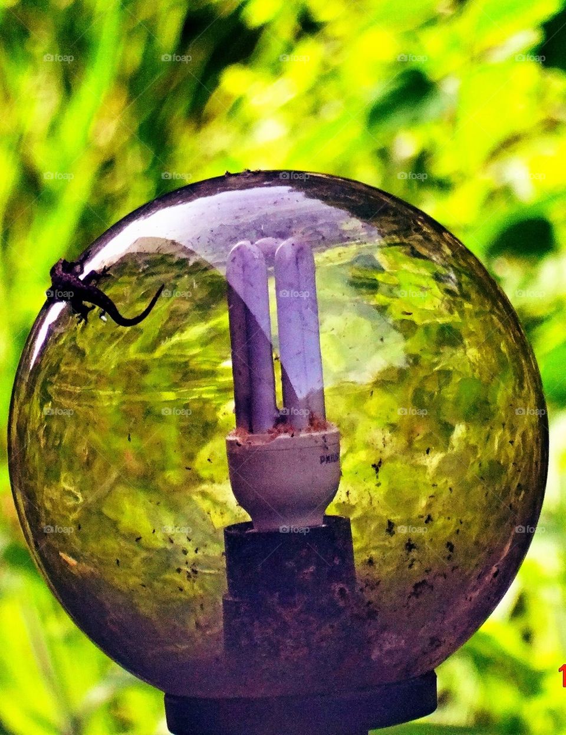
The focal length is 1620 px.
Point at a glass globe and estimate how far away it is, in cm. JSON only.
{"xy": [178, 418], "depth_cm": 66.5}
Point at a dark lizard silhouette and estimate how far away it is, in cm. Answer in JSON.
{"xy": [87, 293], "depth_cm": 69.1}
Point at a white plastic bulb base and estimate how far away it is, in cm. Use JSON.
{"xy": [285, 477], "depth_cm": 63.9}
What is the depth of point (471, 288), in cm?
70.7
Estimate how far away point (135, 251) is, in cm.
69.4
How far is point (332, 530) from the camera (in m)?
0.655
